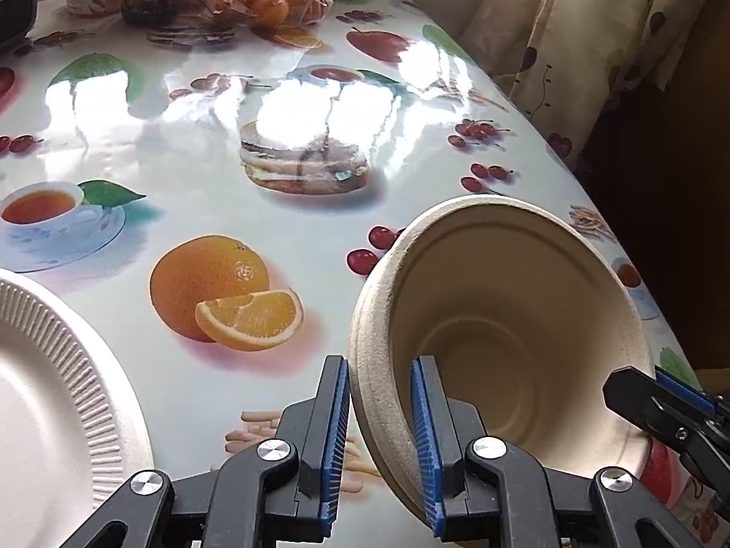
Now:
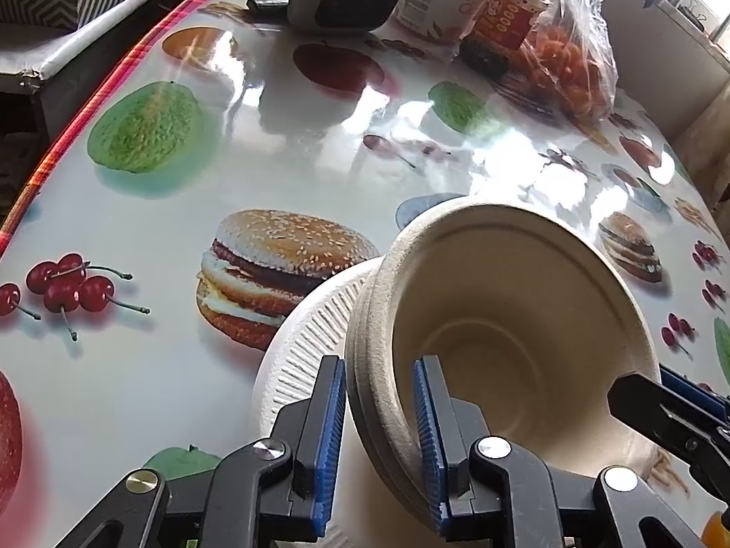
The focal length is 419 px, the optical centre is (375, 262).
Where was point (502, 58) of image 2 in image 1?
[158, 2]
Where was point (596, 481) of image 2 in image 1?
on the gripper
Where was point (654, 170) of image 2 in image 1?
[402, 57]
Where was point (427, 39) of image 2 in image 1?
[92, 16]
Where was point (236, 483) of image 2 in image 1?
on the gripper
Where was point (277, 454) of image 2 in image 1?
on the gripper
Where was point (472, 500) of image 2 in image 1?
on the gripper
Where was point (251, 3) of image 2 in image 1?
out of view
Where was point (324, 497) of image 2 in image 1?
on the gripper
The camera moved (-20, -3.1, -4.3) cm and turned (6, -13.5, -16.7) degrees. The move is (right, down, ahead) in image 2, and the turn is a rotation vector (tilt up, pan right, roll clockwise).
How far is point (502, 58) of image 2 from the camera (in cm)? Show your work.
Match in image 1: (158, 2)
Lens distortion: too large to triangulate
Depth by eye ≈ 42.2 cm
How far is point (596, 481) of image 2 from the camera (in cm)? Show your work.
Match in image 1: it moves with the camera, so can't triangulate
Depth by eye ≈ 6.6 cm
